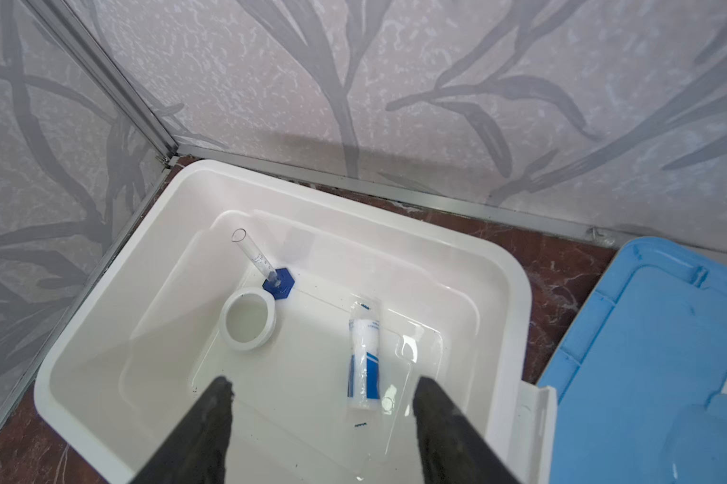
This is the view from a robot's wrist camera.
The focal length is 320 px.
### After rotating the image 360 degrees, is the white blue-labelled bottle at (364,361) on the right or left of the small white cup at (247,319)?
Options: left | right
right

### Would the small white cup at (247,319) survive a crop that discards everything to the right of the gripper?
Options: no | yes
yes

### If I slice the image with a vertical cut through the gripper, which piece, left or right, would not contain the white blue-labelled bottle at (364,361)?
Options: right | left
left

